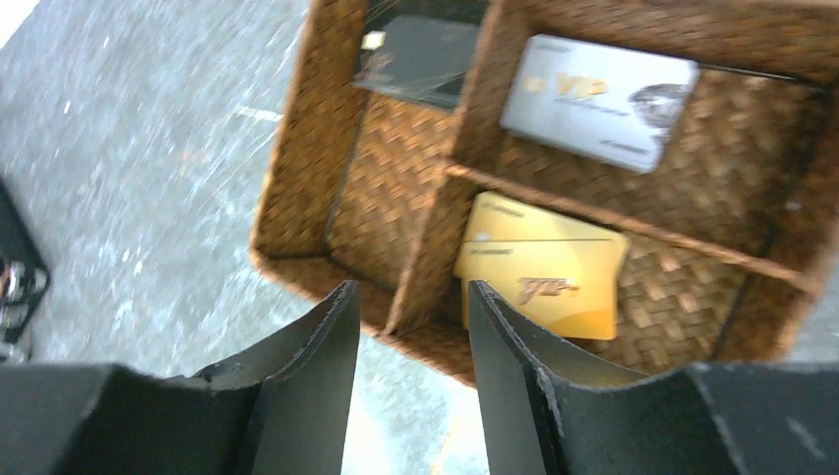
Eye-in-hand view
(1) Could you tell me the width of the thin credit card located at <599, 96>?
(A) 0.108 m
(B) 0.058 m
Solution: (B) 0.058 m
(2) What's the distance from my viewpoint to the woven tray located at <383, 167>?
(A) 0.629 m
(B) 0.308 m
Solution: (B) 0.308 m
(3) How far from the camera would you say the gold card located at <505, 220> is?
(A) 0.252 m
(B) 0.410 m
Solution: (A) 0.252 m
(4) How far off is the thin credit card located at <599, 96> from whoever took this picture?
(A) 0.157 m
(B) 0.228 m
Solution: (B) 0.228 m
